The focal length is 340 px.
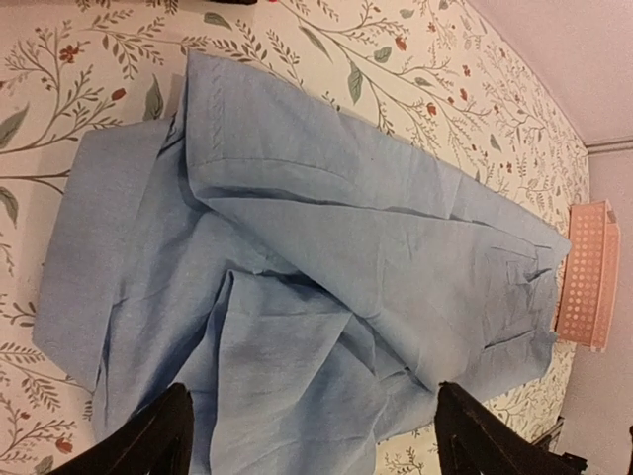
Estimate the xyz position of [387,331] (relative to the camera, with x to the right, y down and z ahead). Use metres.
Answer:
(0.052, 0.069, 0.227)

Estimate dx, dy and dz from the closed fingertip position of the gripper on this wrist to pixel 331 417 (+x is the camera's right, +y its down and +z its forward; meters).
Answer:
(0.012, 0.071, 0.110)

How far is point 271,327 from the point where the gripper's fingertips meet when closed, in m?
0.100

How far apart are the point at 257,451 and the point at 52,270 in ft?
0.571

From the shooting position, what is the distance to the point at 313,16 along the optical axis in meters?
0.243

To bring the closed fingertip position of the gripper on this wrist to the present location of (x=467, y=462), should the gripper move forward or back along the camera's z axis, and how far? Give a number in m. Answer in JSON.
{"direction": "back", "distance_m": 0.021}

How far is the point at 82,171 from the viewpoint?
0.141 m

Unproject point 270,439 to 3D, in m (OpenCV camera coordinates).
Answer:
(-0.030, 0.144, 0.204)

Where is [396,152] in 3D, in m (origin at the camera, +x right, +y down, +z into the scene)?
(0.066, -0.064, 0.259)

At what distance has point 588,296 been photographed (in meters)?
0.466

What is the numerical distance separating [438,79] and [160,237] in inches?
12.34

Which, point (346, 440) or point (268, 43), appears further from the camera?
point (268, 43)

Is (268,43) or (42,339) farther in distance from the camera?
(268,43)

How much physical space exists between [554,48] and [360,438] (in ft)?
2.131

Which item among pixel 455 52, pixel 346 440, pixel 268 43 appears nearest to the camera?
pixel 346 440

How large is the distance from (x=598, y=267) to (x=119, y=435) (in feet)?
2.285

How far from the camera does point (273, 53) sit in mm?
226

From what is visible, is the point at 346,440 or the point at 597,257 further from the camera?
the point at 597,257

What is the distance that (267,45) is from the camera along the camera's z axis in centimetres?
22.3

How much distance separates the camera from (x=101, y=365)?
15.3 cm

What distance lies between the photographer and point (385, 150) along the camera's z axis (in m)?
0.251

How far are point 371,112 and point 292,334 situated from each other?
19.1 cm

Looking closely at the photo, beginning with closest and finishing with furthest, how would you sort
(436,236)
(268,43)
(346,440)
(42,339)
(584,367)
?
(42,339) → (346,440) → (268,43) → (436,236) → (584,367)

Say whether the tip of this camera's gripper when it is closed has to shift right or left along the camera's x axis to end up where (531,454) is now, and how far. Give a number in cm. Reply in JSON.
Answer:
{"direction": "right", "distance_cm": 4.6}

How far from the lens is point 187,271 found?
18.1 centimetres

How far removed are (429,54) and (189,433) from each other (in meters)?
0.382

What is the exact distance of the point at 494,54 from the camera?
0.398 m
